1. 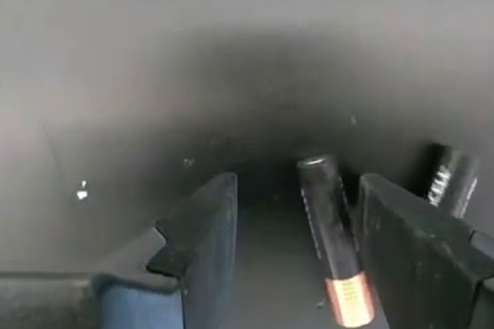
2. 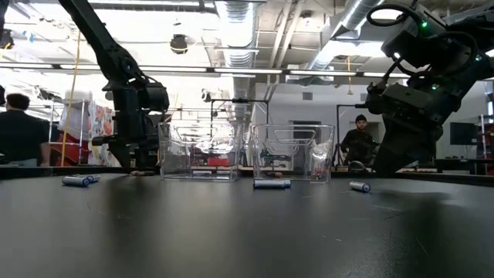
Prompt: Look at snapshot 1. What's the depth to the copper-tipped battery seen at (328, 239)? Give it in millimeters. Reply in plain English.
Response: 105 mm from the camera.

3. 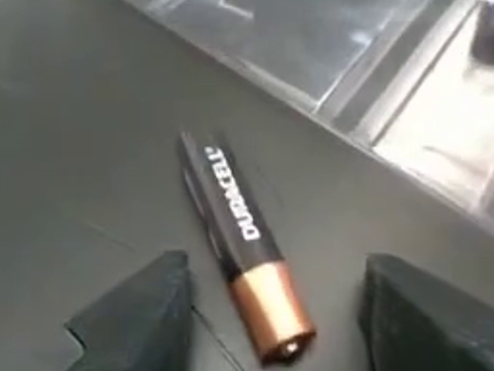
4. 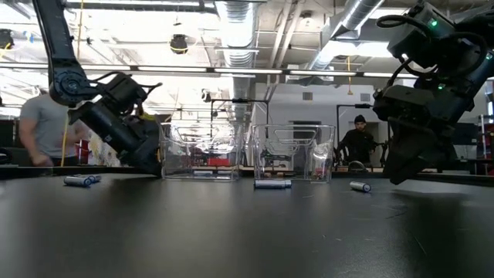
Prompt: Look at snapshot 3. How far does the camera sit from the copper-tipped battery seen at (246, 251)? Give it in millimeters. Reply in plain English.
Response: Somewhere near 108 mm.

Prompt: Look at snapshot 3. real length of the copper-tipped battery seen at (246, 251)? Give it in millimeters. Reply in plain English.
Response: That's around 45 mm.

